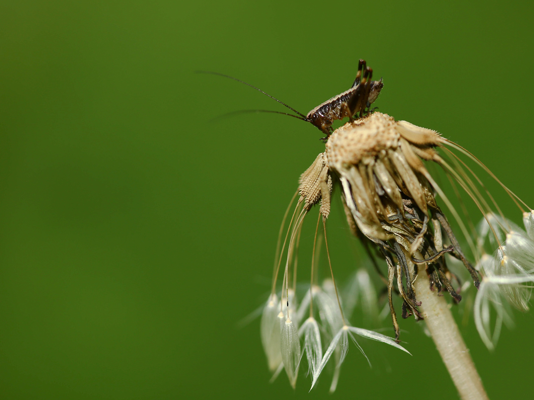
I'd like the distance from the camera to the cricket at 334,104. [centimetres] Roughly 3.5 cm.
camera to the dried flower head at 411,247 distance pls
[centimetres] Roughly 3.4 cm.
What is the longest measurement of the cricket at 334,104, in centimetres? Roughly 1.2 cm.
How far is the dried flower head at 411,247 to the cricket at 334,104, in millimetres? Roughly 11 mm.
